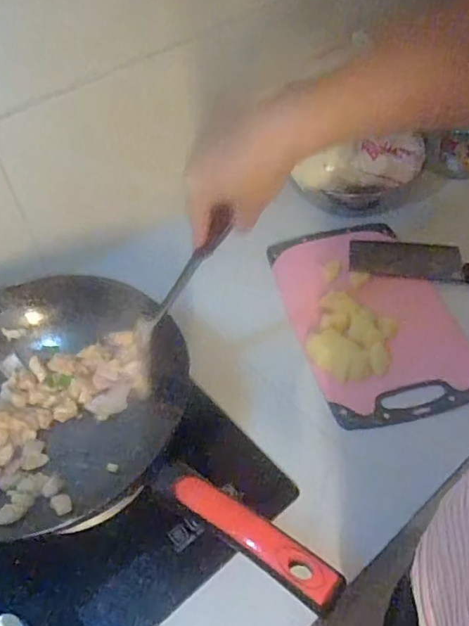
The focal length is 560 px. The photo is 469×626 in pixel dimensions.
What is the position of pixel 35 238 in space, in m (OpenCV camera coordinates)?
(-0.284, -0.107, 0.802)

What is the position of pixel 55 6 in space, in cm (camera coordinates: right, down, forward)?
(-22.8, -39.1, 71.1)

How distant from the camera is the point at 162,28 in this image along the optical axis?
0.793m

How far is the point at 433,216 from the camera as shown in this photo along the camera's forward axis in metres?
0.994

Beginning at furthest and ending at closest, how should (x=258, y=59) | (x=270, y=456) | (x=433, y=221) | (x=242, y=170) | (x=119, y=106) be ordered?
(x=433, y=221)
(x=258, y=59)
(x=119, y=106)
(x=270, y=456)
(x=242, y=170)

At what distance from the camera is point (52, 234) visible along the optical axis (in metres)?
0.811

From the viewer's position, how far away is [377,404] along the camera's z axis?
2.312 ft

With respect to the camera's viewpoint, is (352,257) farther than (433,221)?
No

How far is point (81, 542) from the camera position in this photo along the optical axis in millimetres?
596

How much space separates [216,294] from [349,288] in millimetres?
200

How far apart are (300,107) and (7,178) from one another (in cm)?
49.2

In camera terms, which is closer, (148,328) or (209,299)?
(148,328)

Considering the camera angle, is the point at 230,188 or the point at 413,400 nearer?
the point at 230,188

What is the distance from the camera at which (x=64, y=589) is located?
0.578 m

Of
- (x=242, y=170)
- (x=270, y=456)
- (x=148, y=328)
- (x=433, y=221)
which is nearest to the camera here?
(x=242, y=170)

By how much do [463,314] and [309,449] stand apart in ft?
1.020

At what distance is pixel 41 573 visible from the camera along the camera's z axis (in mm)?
581

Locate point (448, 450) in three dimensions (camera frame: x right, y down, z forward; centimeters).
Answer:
(25.4, 16.2, 65.7)

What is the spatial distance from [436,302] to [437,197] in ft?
0.919

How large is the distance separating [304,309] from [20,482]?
450 mm

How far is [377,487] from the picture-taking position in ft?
2.099

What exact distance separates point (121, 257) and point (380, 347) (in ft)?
1.379

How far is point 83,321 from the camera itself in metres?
0.713
